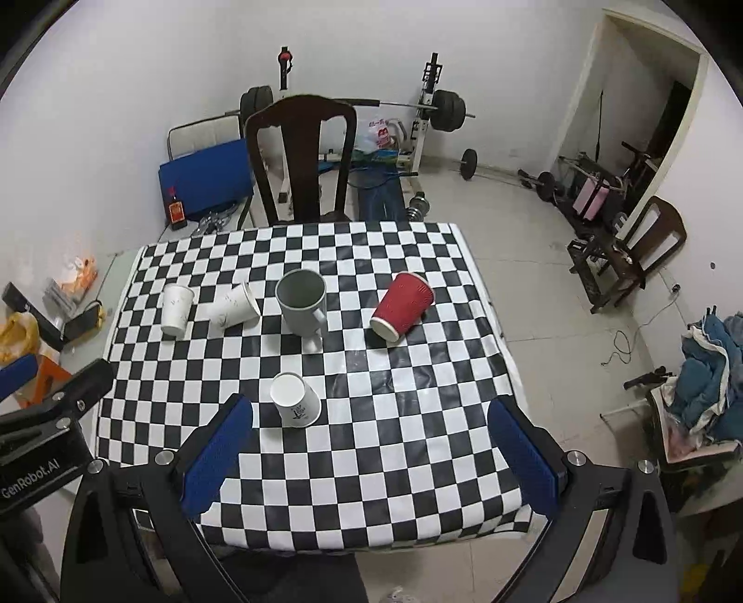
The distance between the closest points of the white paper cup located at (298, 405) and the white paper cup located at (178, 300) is 25.0cm.
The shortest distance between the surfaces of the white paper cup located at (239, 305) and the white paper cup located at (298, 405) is 15.6cm.
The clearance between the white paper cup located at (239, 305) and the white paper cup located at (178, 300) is 6.4cm.
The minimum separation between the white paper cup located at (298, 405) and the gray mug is 9.4cm.
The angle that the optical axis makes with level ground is 55 deg.
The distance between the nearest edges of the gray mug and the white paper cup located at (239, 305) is 4.8cm.
